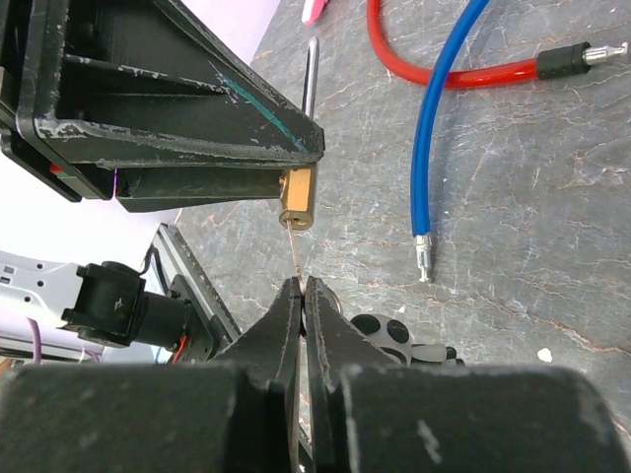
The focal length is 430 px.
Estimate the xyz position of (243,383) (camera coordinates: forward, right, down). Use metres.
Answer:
(0.038, -0.007, 0.013)

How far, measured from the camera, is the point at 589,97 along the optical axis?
0.243 m

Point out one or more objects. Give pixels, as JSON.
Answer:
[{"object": "thin silver key", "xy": [293, 252]}]

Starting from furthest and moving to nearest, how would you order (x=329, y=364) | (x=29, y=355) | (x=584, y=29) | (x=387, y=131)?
(x=29, y=355) > (x=387, y=131) > (x=584, y=29) > (x=329, y=364)

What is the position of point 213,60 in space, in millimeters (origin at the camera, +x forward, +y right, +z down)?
(141, -34, -59)

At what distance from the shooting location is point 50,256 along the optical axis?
72.8 cm

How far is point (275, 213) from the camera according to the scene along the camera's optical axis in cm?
47.6

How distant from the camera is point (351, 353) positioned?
3.24 inches

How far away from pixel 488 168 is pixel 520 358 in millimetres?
121

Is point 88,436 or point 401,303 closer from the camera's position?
point 88,436

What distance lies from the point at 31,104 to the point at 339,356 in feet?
0.344

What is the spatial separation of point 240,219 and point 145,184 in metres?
0.380

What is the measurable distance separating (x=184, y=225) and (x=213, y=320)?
0.834 ft

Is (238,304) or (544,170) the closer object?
(544,170)

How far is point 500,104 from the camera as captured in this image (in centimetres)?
28.9

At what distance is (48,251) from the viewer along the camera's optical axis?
2.372ft

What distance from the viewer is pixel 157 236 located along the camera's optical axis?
0.792 meters

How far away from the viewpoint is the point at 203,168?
0.166 meters
